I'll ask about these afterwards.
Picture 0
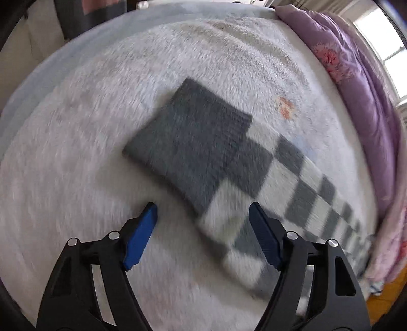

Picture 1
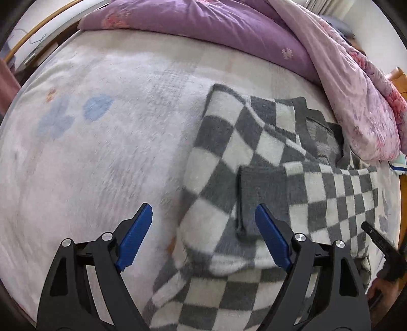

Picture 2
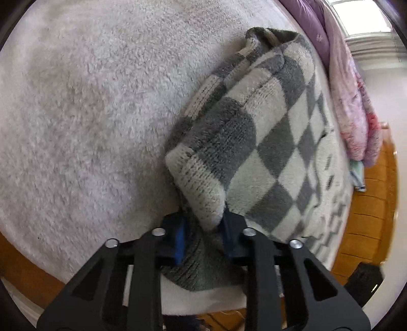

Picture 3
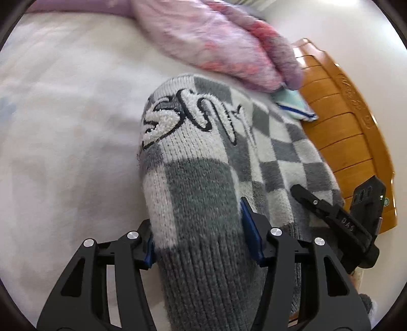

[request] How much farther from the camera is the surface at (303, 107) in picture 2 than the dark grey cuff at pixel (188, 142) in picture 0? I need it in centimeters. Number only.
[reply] 3.1
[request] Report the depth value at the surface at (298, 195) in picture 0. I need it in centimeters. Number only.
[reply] 14.2
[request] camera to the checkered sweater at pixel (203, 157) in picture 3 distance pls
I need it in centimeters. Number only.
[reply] 9.5
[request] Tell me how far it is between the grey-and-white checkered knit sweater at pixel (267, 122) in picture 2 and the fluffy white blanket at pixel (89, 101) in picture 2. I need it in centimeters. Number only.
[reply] 13.6
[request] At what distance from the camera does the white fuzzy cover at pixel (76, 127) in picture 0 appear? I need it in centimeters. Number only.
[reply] 9.4
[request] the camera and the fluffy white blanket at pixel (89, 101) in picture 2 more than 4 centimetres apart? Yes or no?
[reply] yes
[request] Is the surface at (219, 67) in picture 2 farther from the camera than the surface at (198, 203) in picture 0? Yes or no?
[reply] yes
